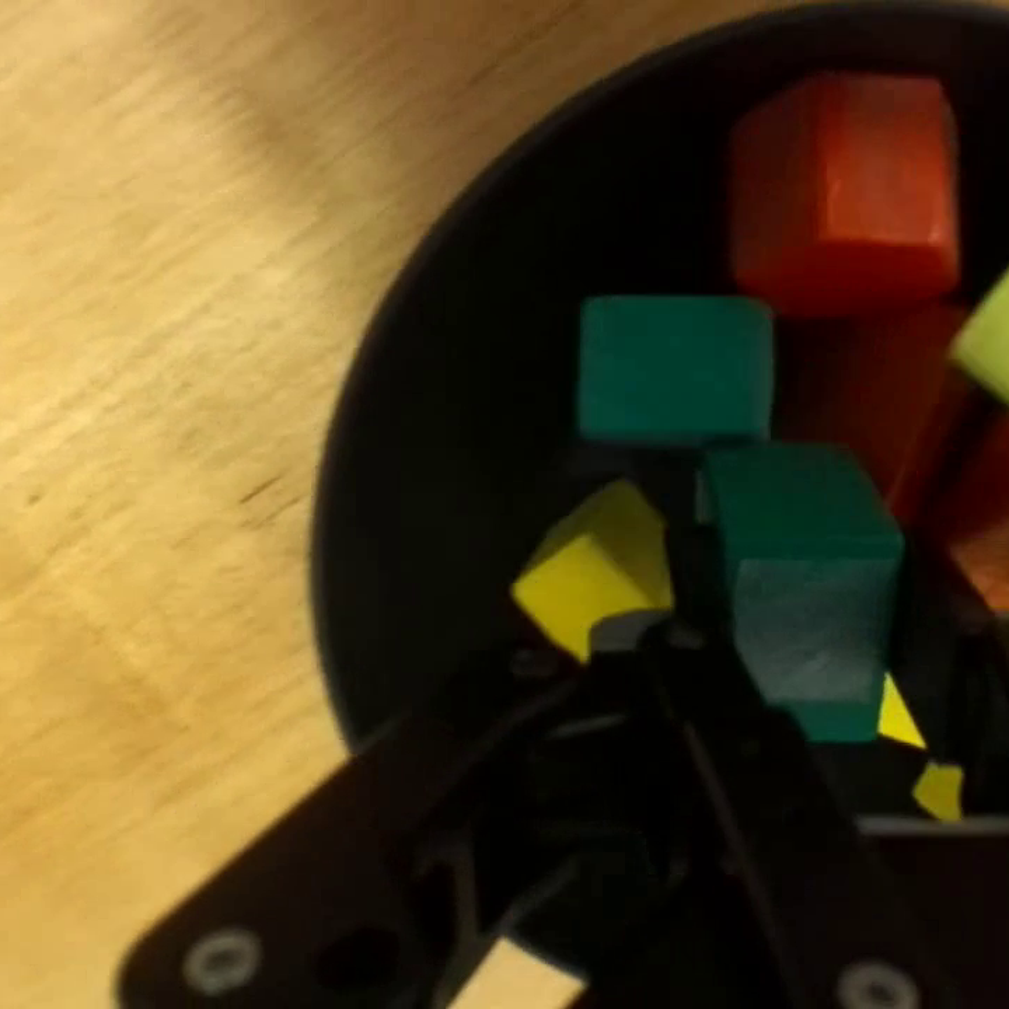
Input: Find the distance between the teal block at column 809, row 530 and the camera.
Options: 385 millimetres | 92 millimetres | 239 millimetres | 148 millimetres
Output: 148 millimetres
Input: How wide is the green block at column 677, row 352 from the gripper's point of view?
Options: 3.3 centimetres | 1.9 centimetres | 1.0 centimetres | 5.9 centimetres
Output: 3.3 centimetres
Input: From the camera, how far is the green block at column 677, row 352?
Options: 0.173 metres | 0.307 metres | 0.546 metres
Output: 0.173 metres
